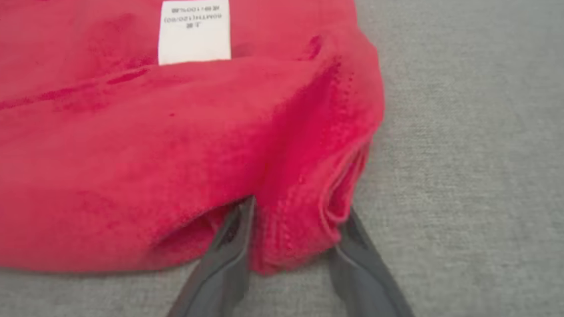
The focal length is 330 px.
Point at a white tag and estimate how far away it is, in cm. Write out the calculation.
Pixel: (196, 19)
Edges: (159, 33), (229, 28)
Size in the image = sqrt((229 - 159)**2 + (33 - 28)**2) = 70 px
Physical size ~ 2.8 cm
Distance from the camera = focal length * physical size / size in the image = 330 * 2.8 / 70 = 13.2 cm
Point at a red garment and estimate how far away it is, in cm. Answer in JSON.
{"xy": [62, 156], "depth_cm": 11.0}
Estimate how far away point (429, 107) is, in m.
0.123
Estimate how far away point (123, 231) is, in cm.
9.8
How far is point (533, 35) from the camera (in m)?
0.142
